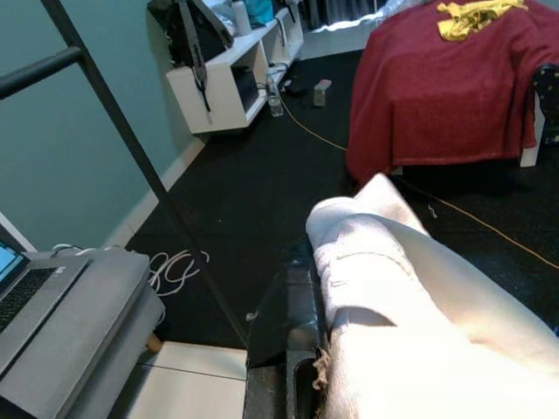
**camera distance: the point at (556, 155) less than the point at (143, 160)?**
No.

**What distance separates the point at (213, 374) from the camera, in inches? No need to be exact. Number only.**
38

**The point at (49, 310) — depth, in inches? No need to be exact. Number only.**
31

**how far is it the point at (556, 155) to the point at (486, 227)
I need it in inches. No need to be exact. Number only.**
18

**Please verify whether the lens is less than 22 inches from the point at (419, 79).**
No.

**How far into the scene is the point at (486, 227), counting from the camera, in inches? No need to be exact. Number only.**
43

